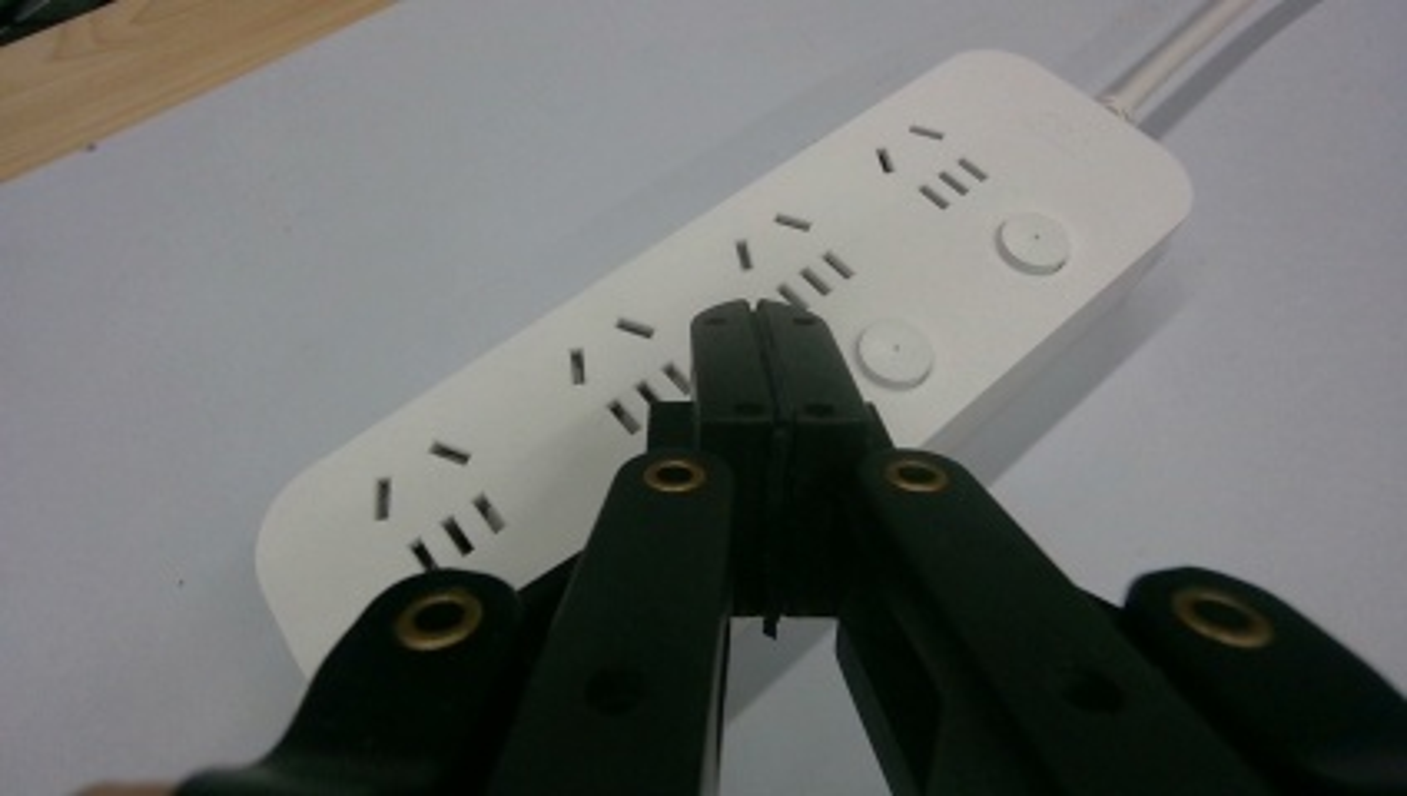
Grasp planning: width of the round white button seen at (897,353) (cm)? Answer in JSON. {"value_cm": 1.4}
How far from the white power strip seen at (980,210) is the round white button seen at (897,353) (cm)? Answer in JSON. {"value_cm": 4.4}
How far does the camera sit from the white power strip seen at (980,210) (cm)? Answer in JSON. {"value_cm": 15.7}
What's the camera's distance to the round white button seen at (897,353) (cm)? Answer in JSON. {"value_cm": 13.8}
